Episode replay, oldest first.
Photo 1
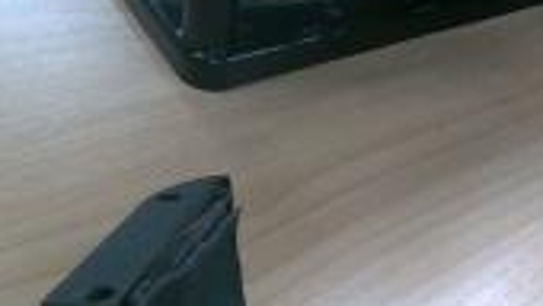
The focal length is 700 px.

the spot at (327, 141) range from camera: 24.5 centimetres
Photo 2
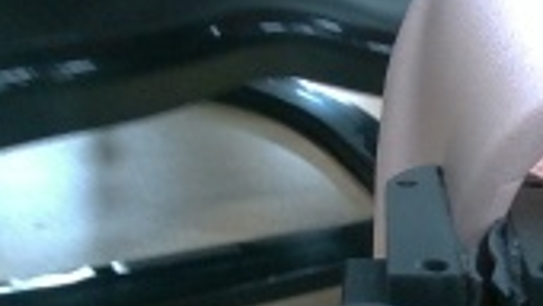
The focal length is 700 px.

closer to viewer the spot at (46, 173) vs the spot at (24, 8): the spot at (24, 8)
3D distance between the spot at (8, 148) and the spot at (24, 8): 4.7 centimetres
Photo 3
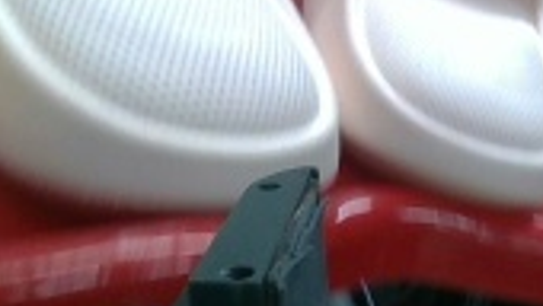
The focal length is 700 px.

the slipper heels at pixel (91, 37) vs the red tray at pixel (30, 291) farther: the slipper heels
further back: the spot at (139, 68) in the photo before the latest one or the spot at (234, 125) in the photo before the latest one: the spot at (234, 125) in the photo before the latest one
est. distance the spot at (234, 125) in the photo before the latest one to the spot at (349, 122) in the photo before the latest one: 6.6 centimetres
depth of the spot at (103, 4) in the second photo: 22.6 centimetres
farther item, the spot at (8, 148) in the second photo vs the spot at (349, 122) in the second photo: the spot at (349, 122) in the second photo
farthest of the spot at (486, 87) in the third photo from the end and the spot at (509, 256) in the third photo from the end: the spot at (486, 87) in the third photo from the end
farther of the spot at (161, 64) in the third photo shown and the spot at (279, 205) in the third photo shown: the spot at (161, 64) in the third photo shown
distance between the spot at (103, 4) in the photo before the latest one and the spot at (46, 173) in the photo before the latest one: 14.0 centimetres
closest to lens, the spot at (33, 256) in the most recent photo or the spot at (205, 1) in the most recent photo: the spot at (33, 256) in the most recent photo
